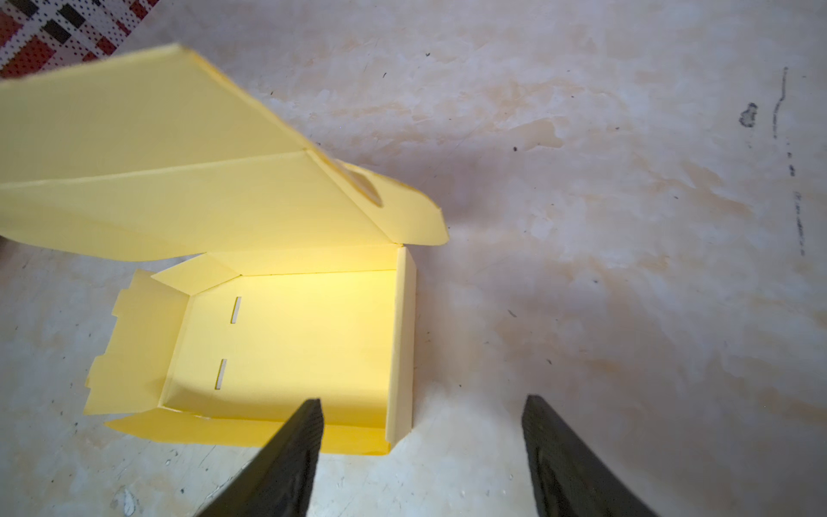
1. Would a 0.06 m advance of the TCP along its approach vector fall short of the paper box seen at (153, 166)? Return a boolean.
false
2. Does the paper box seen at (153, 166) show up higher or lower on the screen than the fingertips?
higher
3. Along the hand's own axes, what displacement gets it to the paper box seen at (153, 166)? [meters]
left: 0.086 / up: 0.070 / forward: 0.032
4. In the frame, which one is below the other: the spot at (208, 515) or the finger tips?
the spot at (208, 515)
